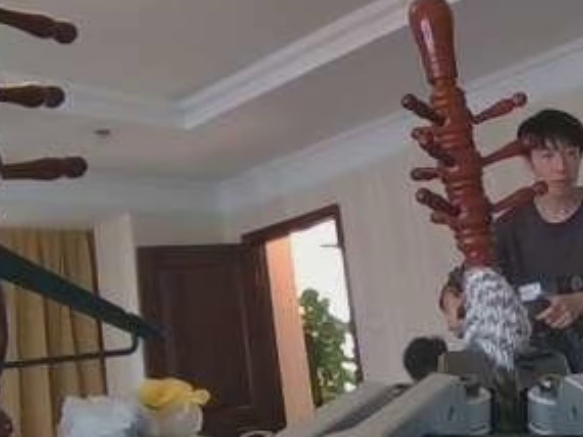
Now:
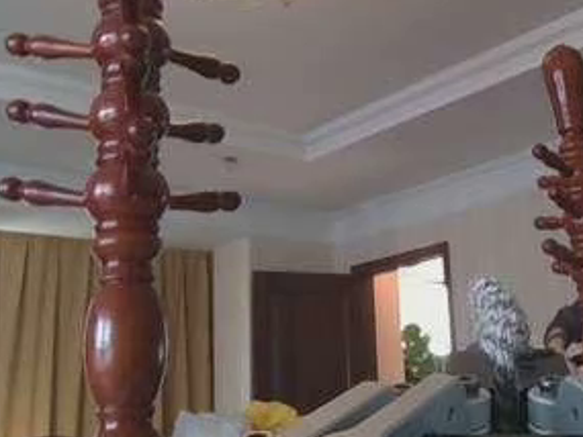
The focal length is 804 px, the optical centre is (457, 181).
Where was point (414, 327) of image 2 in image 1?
[311, 292]
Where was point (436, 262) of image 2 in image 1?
[329, 225]
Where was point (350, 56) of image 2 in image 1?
[222, 17]
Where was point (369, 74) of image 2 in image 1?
[243, 36]
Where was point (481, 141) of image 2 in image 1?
[365, 100]
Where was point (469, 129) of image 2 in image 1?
[352, 88]
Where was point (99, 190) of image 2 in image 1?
out of view
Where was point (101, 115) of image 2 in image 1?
out of view
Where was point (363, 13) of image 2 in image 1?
out of view
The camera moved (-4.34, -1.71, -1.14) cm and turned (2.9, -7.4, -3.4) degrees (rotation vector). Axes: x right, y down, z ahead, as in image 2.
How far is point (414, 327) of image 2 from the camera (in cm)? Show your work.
Match in image 1: (311, 292)
Lens distortion: small
Corrected for the turn = (311, 292) rotated by (-2.9, 7.4, 3.4) degrees = (408, 326)
Parallax in x = 408 − 414 = -6 px, too small to triangulate
Estimated depth ≈ 533.3 cm
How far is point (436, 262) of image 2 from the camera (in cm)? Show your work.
Match in image 1: (329, 225)
Lens distortion: small
Corrected for the turn = (329, 225) rotated by (-2.9, 7.4, 3.4) degrees = (430, 261)
Parallax in x = 430 − 436 = -6 px, too small to triangulate
Estimated depth ≈ 522.3 cm
